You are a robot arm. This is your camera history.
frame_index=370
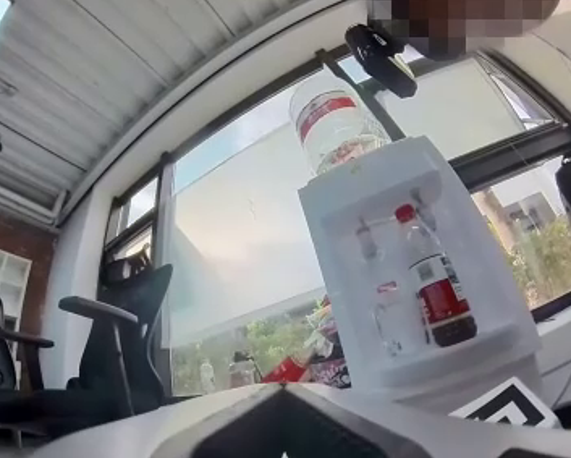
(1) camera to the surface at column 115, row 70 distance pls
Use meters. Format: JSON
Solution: {"value_m": 1.76}
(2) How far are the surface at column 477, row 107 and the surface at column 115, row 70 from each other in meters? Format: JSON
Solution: {"value_m": 2.69}
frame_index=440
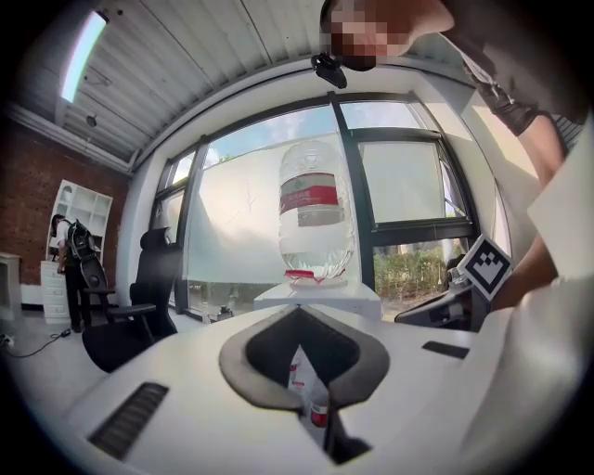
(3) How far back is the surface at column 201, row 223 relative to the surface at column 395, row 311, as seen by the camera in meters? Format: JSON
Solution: {"value_m": 0.51}
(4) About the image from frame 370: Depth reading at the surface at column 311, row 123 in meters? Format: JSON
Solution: {"value_m": 0.68}
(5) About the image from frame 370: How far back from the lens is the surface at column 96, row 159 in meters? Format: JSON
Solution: {"value_m": 2.42}
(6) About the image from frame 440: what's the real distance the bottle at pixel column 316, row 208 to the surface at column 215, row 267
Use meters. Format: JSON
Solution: {"value_m": 1.14}
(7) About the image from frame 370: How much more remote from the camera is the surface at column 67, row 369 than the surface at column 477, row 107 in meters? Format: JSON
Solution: {"value_m": 0.31}
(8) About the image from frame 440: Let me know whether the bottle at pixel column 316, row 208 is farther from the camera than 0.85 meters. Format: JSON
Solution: {"value": false}
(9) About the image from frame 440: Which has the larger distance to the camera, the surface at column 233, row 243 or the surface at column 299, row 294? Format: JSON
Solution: {"value": "surface at column 233, row 243"}
